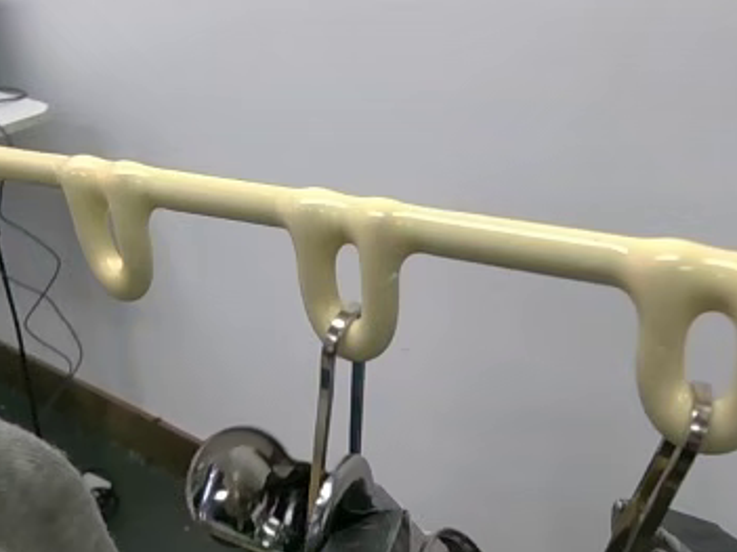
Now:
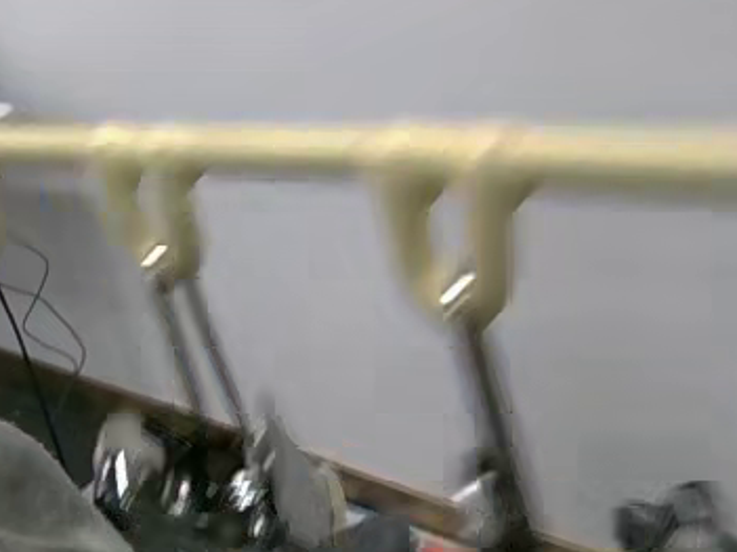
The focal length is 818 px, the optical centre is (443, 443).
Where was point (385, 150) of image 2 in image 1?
moved
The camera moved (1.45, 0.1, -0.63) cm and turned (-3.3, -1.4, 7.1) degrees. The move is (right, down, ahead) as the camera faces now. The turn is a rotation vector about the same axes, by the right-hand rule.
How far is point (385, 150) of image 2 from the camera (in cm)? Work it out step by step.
Same point in image 1: it moved, so can't triangulate
Depth by eye ~ 10.1 cm
